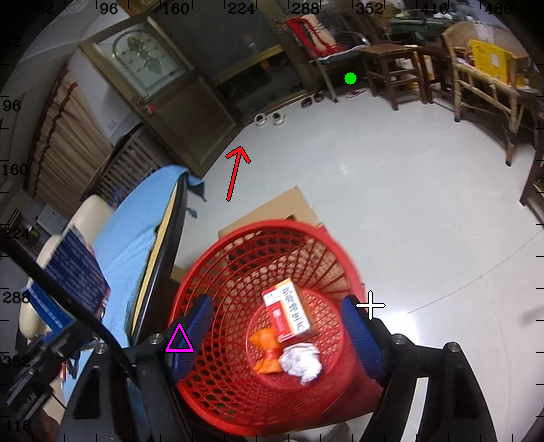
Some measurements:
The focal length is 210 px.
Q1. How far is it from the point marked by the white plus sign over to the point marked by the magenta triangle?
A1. 73.6 centimeters

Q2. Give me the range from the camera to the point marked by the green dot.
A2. 177.3 centimeters

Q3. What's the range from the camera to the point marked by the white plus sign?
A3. 66.9 centimeters

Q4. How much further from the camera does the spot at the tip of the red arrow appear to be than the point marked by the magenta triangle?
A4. 187.7 centimeters

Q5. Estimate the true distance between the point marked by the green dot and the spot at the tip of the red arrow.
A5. 154.9 centimeters

